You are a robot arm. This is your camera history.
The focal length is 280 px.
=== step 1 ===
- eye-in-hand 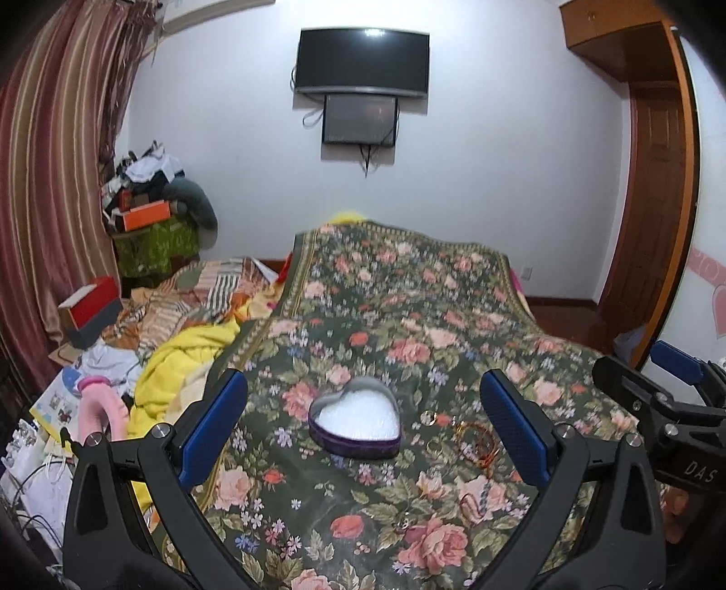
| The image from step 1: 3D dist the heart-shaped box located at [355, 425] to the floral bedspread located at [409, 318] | 0.242 metres |
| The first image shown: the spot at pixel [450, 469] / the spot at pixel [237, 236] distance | 1.752 metres |
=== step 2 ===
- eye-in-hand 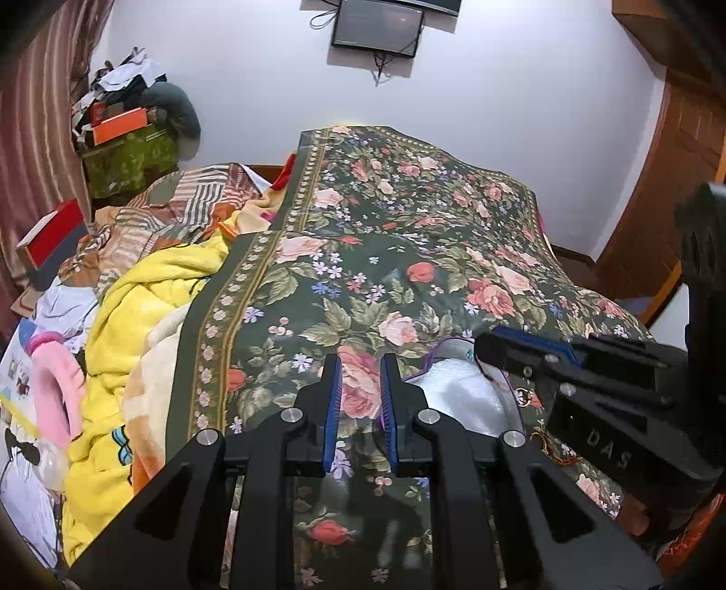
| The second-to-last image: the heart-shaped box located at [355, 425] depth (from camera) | 0.272 metres |
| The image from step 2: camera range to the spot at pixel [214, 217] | 0.714 metres |
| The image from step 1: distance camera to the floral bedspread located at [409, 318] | 0.477 metres |
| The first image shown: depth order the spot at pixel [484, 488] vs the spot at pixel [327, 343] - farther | the spot at pixel [327, 343] |
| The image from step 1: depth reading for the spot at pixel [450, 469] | 0.242 metres |
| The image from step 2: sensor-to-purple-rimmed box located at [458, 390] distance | 0.182 metres |
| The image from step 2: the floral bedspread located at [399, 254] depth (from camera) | 0.293 metres |
